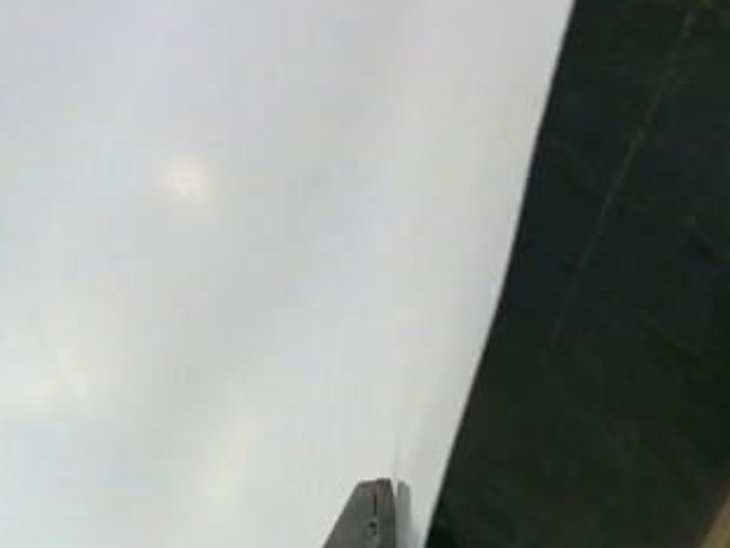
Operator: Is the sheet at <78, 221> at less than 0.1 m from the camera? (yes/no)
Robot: No.
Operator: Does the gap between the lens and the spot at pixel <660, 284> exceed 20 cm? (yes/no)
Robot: No.
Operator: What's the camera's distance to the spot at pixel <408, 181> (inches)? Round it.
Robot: Roughly 7 in from the viewpoint.
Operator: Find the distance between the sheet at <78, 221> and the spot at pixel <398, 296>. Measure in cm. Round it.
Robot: Best guess: 9 cm.
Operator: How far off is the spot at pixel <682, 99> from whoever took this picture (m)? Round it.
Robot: About 0.15 m from the camera.
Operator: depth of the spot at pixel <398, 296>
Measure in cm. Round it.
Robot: Roughly 19 cm from the viewpoint.
